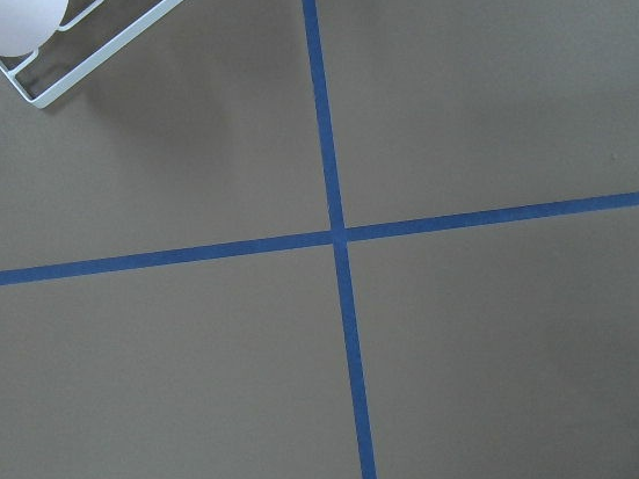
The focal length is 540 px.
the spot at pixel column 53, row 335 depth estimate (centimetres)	38.3
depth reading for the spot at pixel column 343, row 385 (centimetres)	38.2
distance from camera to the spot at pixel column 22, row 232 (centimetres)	38.8
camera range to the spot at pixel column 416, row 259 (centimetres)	38.9
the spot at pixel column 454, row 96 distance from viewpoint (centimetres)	39.8
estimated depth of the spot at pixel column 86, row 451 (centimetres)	37.7
